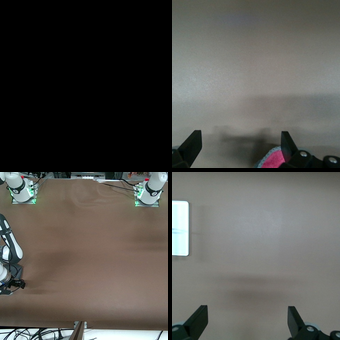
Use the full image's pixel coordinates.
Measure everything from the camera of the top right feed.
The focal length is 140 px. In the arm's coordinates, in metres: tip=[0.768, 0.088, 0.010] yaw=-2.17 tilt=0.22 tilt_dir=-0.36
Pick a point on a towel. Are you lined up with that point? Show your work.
Towel: at (274, 159)
Spot straight below the gripper: (243, 131)
Gap right in the picture: about 0.038 m
Gap up in the picture: about -0.030 m
Picture right, in the arm's axes = (cos(yaw), sin(yaw)) = (cos(-2.17), sin(-2.17)) = (-0.564, -0.826)
Picture up, in the arm's axes = (-sin(yaw), cos(yaw)) = (0.826, -0.564)
Move = gap right * picture right + gap up * picture up = 0.038 * (-0.564, -0.826) + (-0.030) * (0.826, -0.564) = (-0.046, -0.014) m
New position = tip + move = (0.768, 0.088) + (-0.046, -0.014) = (0.722, 0.074) m
Distance to move = sqrt((-0.046)^2 + (-0.014)^2) = 0.048 m
Lined up (within 0.02 m)? 0.048 >= 0.02, so no
